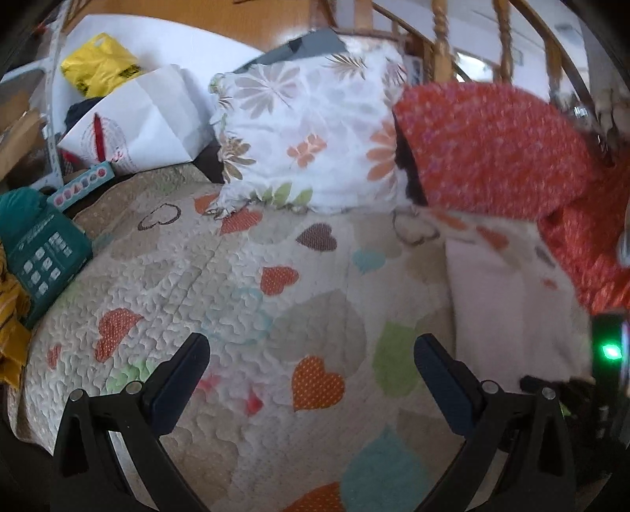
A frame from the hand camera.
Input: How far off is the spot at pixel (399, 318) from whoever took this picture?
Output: 28.5 cm
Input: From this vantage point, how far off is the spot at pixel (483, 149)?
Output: 44.2 cm
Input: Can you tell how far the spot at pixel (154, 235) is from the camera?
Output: 41.1 cm
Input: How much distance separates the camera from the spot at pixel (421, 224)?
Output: 45.7 cm
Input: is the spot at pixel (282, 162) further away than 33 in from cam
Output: no
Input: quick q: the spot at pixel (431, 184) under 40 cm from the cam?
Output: no
